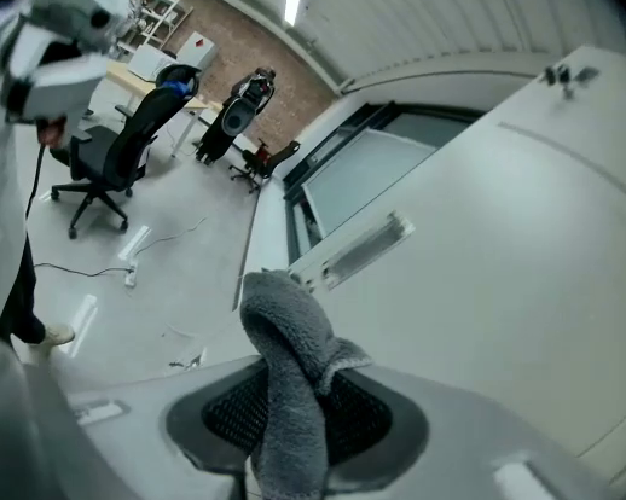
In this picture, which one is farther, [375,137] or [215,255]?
[375,137]

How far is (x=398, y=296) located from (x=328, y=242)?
13.2 centimetres

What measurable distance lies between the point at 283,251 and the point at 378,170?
1.288 metres

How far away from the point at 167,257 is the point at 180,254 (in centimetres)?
12.3

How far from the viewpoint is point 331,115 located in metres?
3.161

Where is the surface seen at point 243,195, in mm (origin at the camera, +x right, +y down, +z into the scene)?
(-1089, -887, 2736)

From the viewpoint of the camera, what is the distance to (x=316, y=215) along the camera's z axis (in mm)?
2119

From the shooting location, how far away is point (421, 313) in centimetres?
12.4

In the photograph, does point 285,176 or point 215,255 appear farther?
point 285,176

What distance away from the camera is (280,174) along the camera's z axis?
360.3cm

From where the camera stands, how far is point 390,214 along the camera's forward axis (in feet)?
0.655

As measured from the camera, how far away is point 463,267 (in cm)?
11.8

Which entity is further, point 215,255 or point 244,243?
point 244,243

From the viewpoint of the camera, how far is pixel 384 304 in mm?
148

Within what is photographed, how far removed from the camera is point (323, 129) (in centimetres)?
327.4

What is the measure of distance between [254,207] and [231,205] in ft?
1.617

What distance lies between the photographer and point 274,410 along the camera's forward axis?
0.070 m

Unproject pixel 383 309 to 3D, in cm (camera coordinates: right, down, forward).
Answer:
(6.1, 5.0, 14.6)

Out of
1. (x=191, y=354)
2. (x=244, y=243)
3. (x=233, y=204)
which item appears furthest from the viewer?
(x=233, y=204)

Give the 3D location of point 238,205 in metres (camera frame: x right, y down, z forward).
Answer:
(-1.034, -0.633, 2.423)

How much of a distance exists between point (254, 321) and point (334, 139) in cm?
377.6

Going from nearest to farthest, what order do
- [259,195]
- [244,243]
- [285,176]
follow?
[244,243] → [259,195] → [285,176]

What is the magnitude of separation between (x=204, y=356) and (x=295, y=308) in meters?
0.396
